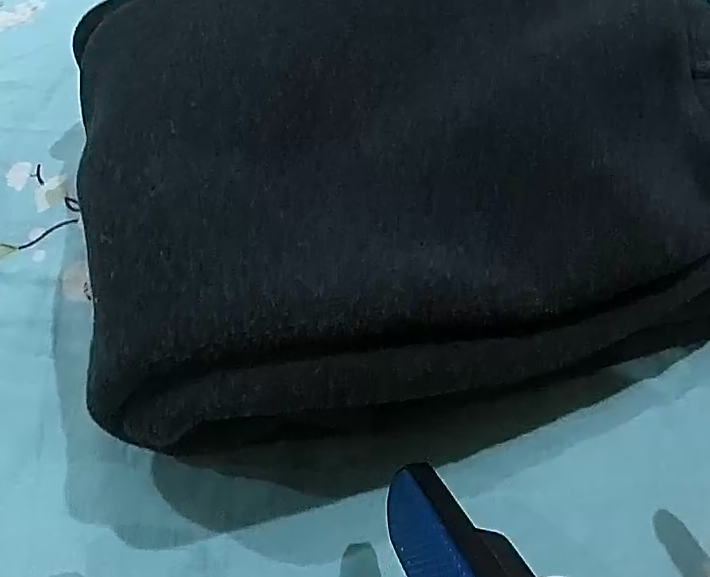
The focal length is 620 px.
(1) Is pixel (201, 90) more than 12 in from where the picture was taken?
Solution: no
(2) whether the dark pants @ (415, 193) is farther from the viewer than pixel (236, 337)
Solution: yes
